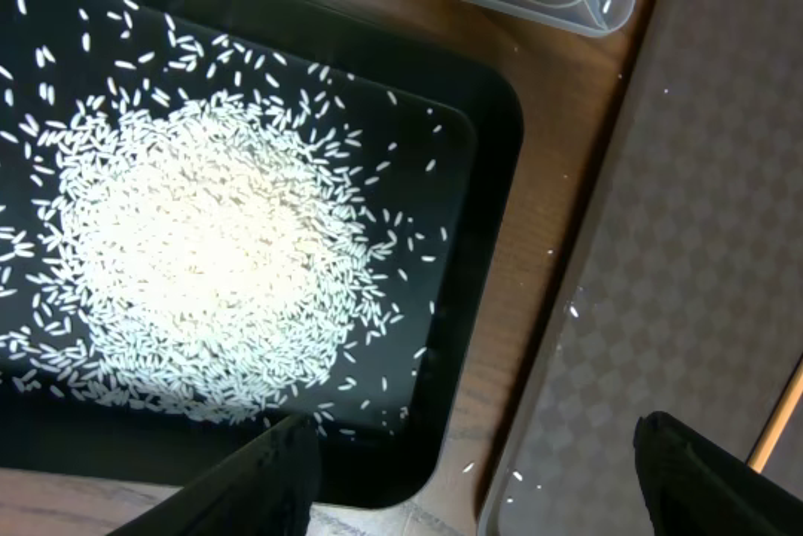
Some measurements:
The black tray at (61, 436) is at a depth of 194 mm.
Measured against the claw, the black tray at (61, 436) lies left.
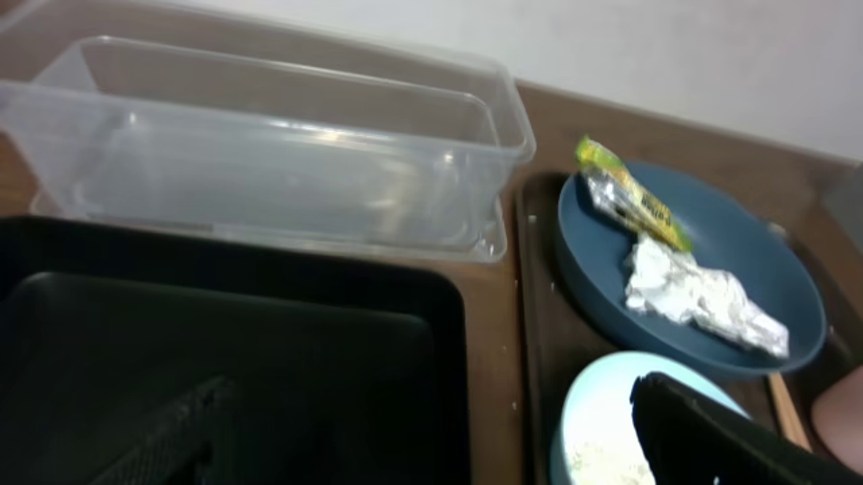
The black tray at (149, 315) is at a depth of 256 mm.
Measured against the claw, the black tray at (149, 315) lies left.
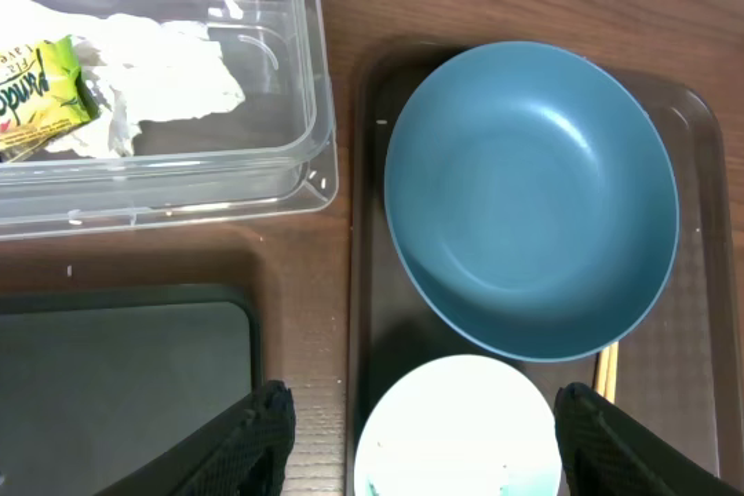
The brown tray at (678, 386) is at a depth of 342 mm.
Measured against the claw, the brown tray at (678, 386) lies right.
